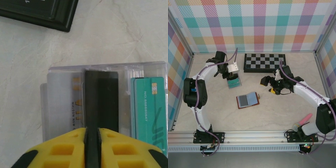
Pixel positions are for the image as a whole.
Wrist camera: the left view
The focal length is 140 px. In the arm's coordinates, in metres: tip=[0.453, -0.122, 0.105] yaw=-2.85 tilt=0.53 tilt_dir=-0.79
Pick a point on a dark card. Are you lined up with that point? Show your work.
Dark card: at (101, 100)
Spot straight below the gripper: (100, 125)
Error right in the image ≈ 0.000 m
Error up in the image ≈ 0.020 m
Image right, in the arm's axes = (cos(yaw), sin(yaw)) = (cos(-2.85), sin(-2.85)) = (-0.958, -0.287)
Image up, in the arm's axes = (-sin(yaw), cos(yaw)) = (0.287, -0.958)
Move = error right × image right + error up × image up = 0.000 × (-0.958, -0.287) + 0.020 × (0.287, -0.958) = (0.006, -0.019) m
Target = tip + move = (0.453, -0.122) + (0.006, -0.019) = (0.459, -0.141) m
Length of the move = √(0.006² + (-0.019)²) = 0.01992 m
Lined up (within 0.02 m)? 0.01992 < 0.02, so yes
